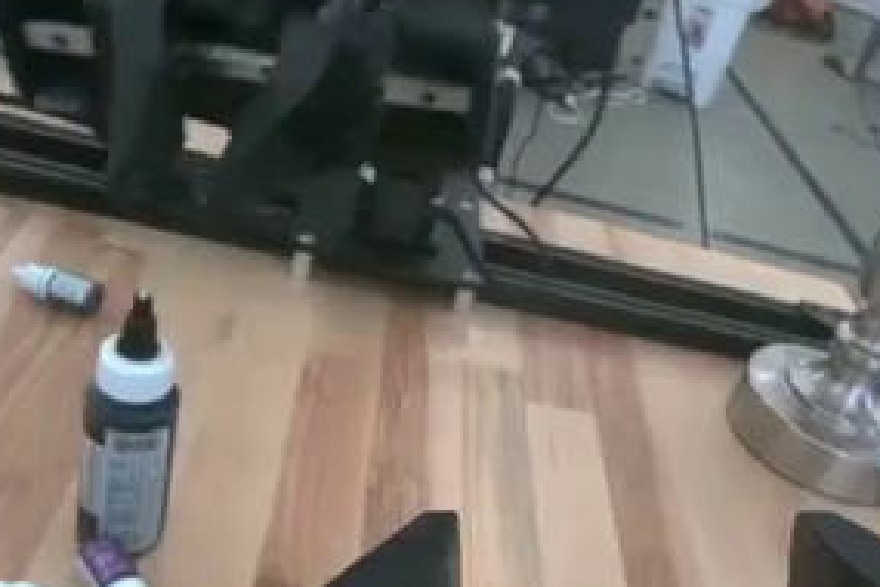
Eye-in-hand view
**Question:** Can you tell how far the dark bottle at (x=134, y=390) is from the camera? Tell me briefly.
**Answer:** The camera is 372 mm from the dark bottle at (x=134, y=390).

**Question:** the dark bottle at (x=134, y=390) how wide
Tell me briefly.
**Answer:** 32 mm

